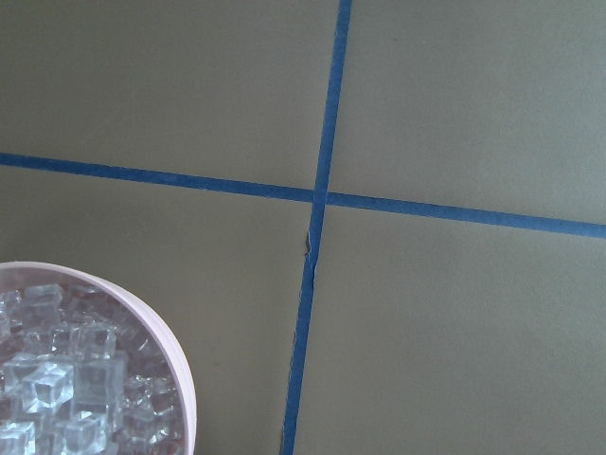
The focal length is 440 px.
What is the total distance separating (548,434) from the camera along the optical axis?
0.329m

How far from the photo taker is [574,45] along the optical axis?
0.344m

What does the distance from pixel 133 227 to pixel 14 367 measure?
12.6 centimetres

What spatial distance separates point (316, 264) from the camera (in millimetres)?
345

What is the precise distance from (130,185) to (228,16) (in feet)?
0.525

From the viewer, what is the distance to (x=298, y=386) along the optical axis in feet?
1.116

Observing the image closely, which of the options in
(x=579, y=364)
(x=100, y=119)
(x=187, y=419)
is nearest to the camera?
(x=187, y=419)

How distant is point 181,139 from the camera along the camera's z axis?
0.355 metres

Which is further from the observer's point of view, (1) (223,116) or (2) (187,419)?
(1) (223,116)

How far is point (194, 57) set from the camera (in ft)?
1.177

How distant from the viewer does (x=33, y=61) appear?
1.201 ft

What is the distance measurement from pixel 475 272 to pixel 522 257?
3.7 centimetres

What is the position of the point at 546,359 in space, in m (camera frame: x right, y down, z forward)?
(0.185, 0.102, 0.332)

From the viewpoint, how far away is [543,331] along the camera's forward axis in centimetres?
33.4

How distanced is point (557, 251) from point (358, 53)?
0.219 m

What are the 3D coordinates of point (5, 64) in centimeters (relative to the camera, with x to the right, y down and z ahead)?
(-25.2, -13.6, 36.7)

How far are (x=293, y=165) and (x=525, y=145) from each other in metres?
0.183

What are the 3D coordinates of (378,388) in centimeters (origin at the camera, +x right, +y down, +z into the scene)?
(5.7, 12.5, 33.7)

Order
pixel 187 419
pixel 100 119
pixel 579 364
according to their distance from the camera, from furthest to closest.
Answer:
pixel 100 119 > pixel 579 364 > pixel 187 419

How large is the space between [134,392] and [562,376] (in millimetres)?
312

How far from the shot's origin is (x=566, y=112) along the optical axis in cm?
34.1

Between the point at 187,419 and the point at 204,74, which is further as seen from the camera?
the point at 204,74

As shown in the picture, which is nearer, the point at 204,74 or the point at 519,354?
the point at 519,354
